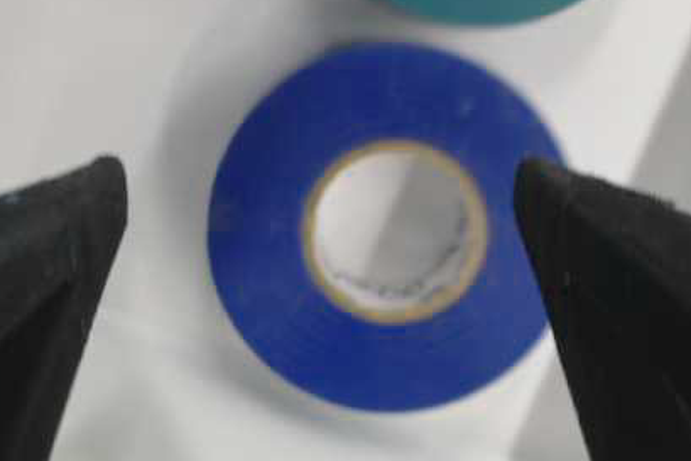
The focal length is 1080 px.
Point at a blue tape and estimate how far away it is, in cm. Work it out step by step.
Position in the image: (266, 254)
Opposite edges: (364, 409), (396, 42)
Apparent size = √((396 - 364)² + (409 - 42)²) = 368 px
Actual size ≈ 7.4 cm
Depth = focal length × actual size / apparent size = 1080 × 7.4 / 368 = 21.7 cm
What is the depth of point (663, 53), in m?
0.23
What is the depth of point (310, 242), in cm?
21.5
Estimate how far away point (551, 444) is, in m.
0.24
